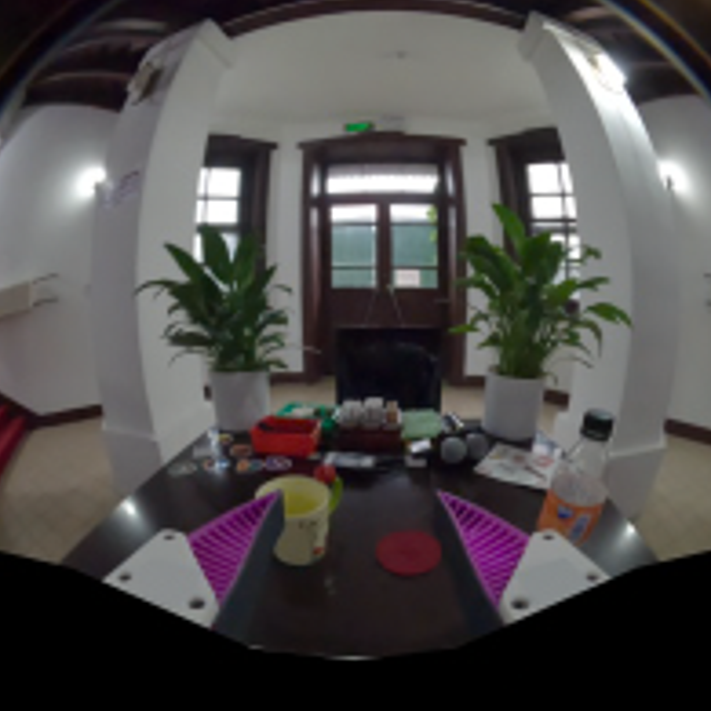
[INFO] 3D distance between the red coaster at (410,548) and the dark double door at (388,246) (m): 3.62
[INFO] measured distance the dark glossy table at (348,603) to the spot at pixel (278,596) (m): 0.08
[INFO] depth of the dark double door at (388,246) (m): 3.62
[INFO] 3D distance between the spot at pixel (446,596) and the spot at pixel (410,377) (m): 0.91
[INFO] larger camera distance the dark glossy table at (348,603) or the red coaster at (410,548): red coaster
